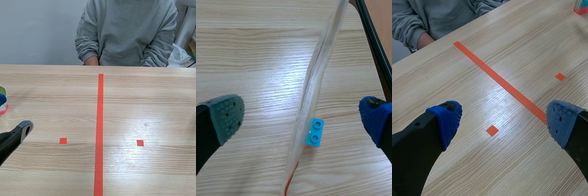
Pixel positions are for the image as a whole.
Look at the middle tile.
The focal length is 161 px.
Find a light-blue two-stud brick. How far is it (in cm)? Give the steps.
Position in the image: (314, 133)
Endpoints: (312, 146), (317, 118)
Size in pixels = √((317 - 312)² + (146 - 118)²) = 28 px
Actual size ≈ 3.2 cm
Depth = focal length · actual size / size in pixels = 161 · 3.2 / 28 = 18.4 cm
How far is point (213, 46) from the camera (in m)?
0.24
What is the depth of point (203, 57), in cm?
22.9
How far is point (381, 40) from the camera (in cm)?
32.0
